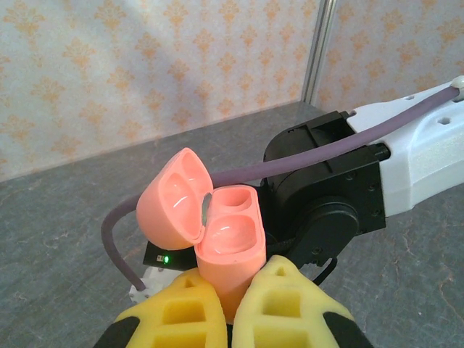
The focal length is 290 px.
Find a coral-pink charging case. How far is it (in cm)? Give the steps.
Location: (229, 244)
Endpoints: (160, 172), (256, 272)
Size in pixels = √((256 − 160)² + (272 − 172)²) = 139 px
Actual size ≈ 3.9 cm
Depth = focal length × actual size / size in pixels = 290 × 3.9 / 139 = 8.1 cm
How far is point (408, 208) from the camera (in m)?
0.18
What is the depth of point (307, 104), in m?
0.97
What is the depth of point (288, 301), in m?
0.07
